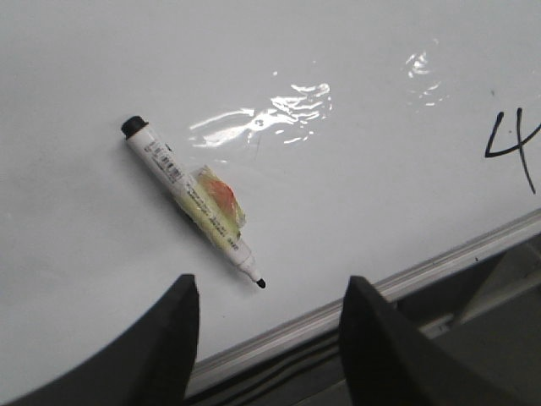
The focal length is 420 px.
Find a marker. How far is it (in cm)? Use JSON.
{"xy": [190, 194], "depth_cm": 23.9}
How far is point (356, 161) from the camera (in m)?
0.290
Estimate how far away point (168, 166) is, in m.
0.233
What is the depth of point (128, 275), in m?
0.265
